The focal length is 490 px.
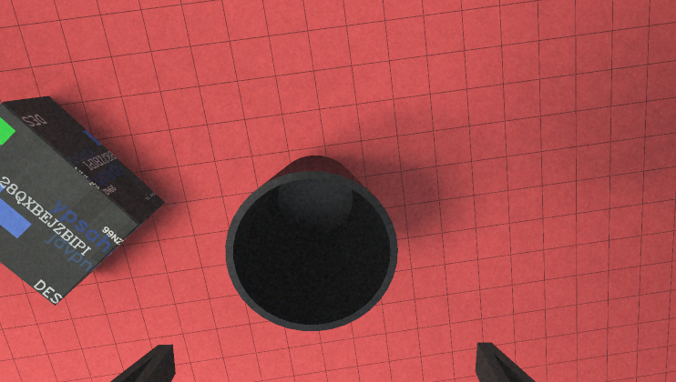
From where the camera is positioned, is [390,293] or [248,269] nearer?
[248,269]

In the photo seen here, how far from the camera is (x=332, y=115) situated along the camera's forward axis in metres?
0.263

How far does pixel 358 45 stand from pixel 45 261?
0.184 metres

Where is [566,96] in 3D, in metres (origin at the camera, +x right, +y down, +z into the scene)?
(0.123, -0.051, 0.263)

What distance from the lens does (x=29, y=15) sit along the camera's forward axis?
24.6 cm

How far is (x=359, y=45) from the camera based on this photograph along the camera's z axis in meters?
0.254

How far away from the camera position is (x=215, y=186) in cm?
27.1

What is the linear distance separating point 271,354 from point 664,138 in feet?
0.851

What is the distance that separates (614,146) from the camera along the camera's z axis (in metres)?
0.271

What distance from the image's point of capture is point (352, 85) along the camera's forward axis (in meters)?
0.259

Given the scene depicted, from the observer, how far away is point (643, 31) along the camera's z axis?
0.256 m

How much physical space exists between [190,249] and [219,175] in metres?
0.046

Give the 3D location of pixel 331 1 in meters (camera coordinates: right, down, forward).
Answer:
(-0.003, -0.095, 0.248)

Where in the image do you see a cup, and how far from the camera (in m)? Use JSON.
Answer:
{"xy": [312, 247], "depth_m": 0.259}

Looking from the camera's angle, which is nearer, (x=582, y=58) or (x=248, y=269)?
(x=248, y=269)

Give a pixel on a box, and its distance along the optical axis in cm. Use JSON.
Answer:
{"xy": [50, 196], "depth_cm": 22.9}

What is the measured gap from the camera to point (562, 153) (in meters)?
0.271

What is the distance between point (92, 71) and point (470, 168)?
203 millimetres
